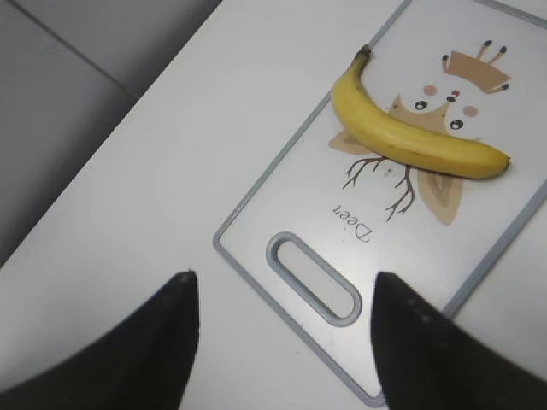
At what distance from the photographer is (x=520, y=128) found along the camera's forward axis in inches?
14.59

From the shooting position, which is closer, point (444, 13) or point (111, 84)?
point (444, 13)

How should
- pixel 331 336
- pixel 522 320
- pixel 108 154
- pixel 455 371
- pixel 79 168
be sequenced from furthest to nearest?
pixel 79 168, pixel 108 154, pixel 331 336, pixel 522 320, pixel 455 371

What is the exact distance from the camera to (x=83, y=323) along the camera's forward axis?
0.509 metres

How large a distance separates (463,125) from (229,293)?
282 millimetres

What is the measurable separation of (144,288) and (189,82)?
0.266 metres

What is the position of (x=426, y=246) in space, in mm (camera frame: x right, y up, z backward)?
(136, -49, -374)

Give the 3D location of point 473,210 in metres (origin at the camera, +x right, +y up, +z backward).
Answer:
(0.174, -0.017, -0.367)

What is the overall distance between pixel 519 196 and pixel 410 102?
130 millimetres

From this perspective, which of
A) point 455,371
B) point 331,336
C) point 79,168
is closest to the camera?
point 455,371

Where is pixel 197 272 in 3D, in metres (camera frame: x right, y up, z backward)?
(-0.083, -0.090, -0.463)

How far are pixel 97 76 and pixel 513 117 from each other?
0.512 meters

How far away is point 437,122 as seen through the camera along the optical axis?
0.401 meters

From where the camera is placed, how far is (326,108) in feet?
1.494

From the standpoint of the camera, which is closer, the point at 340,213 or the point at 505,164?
the point at 505,164

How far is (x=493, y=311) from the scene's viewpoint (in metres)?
0.342

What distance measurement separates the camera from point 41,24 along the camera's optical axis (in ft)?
1.661

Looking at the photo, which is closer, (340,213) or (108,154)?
(340,213)

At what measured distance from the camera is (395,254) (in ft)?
1.256

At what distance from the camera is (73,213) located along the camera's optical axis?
57.0cm

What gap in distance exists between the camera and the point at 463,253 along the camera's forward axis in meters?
0.361

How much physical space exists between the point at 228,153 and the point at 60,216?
0.871 ft

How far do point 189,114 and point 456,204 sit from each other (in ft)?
1.094
